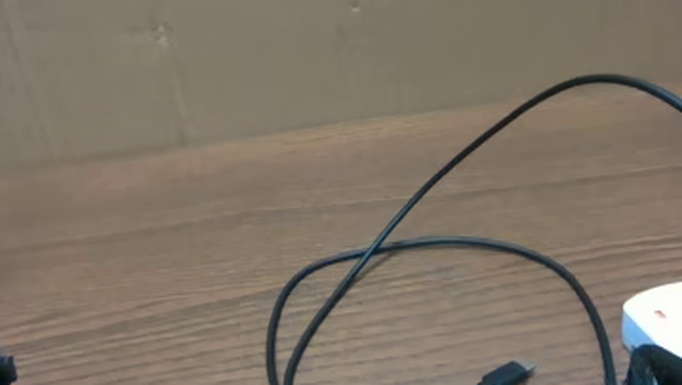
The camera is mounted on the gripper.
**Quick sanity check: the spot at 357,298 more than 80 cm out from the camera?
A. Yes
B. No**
B. No

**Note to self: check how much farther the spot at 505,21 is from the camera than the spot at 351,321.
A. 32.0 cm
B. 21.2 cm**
B. 21.2 cm

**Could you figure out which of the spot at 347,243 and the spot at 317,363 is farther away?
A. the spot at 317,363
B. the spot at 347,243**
B. the spot at 347,243

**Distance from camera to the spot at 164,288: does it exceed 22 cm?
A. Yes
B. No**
A. Yes

